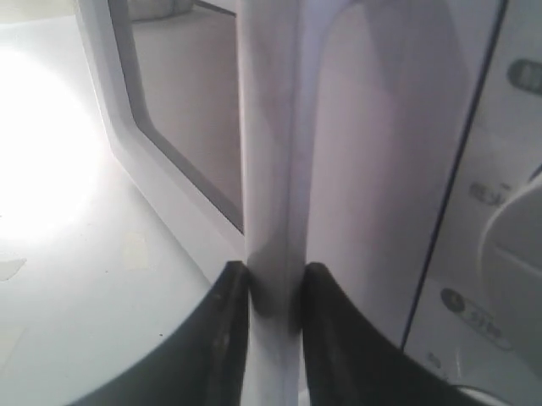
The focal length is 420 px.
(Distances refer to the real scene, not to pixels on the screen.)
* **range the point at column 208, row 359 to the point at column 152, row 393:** 1.3 cm
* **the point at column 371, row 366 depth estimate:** 7.0 cm
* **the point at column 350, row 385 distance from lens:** 6.5 cm
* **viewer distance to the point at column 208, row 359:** 7.1 cm
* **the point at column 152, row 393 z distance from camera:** 5.9 cm
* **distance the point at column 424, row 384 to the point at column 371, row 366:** 0.9 cm
